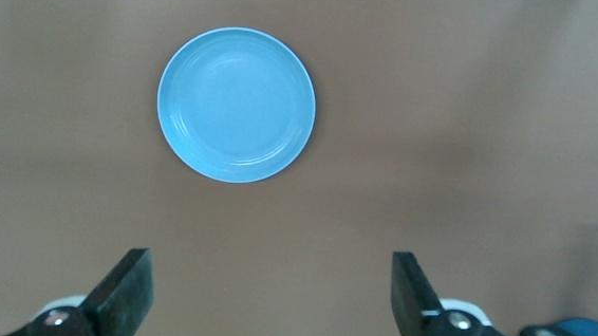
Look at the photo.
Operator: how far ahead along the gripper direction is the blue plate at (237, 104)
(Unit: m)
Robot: Estimated 0.380 m.
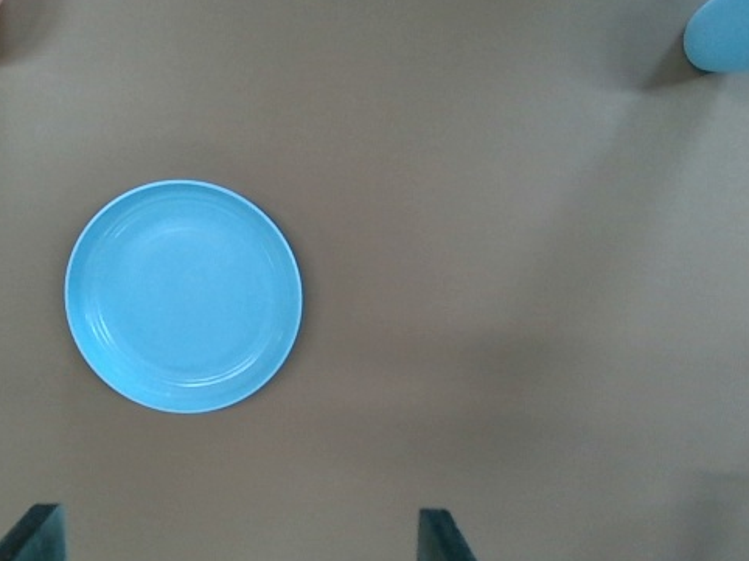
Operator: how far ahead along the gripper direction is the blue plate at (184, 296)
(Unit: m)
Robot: Estimated 0.369 m.
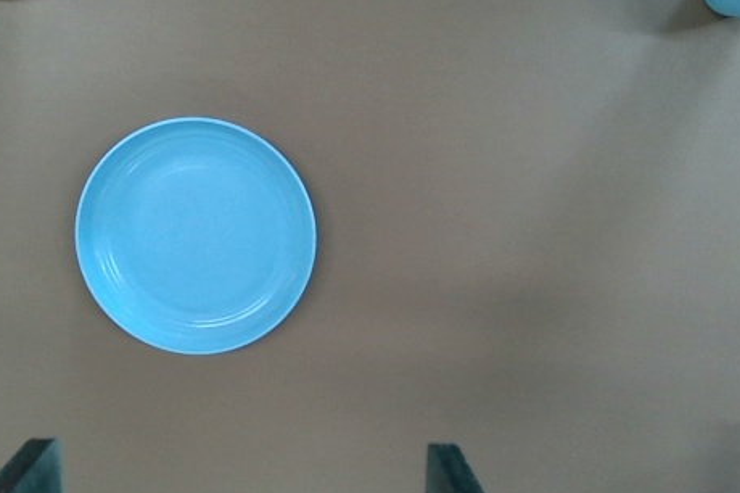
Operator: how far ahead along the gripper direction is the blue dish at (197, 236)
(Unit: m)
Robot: Estimated 0.378 m.
